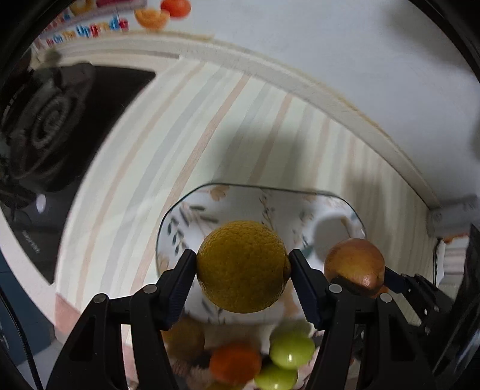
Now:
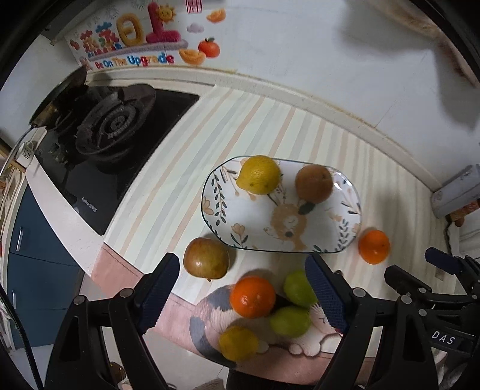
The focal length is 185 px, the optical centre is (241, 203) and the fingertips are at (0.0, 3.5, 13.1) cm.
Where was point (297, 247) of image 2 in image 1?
[287, 310]
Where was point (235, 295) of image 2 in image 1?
[217, 365]
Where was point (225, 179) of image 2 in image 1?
[188, 220]
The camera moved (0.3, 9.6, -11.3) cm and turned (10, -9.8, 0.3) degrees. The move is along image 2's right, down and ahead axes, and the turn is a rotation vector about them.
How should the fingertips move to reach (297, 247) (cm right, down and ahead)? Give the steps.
Match in image 1: (287, 310)
Lens distortion: too large to triangulate
Depth ≈ 27.1 cm
Right of the camera ≈ 8.6 cm
Down from the camera ≈ 6.7 cm
From the fingertips = (right, down, depth) - fingertips = (8.6, 6.7, 27.1) - (0.0, 3.5, 13.1) = (8.6, 3.2, 14.0) cm
Is that point where the fingertips would close? no
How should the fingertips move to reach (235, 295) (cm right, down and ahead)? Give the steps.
Match in image 1: (217, 365)
Lens distortion: too large to triangulate
Depth ≈ 22.9 cm
Right of the camera ≈ -0.7 cm
Down from the camera ≈ 12.4 cm
From the fingertips = (right, down, depth) - fingertips = (-0.7, 12.4, 22.9) - (0.0, 3.5, 13.1) = (-0.7, 8.9, 9.8) cm
Is that point where the fingertips would close? no
